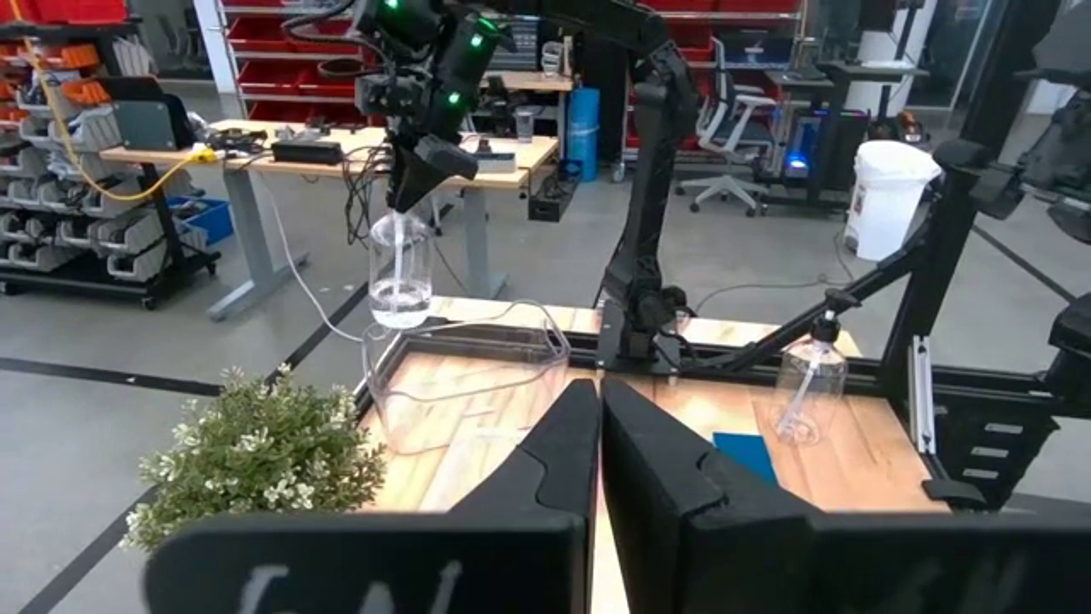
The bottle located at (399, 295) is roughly 0.07 m across.
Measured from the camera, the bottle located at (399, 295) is 0.66 m away.
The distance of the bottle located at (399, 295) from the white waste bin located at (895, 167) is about 3.18 m.
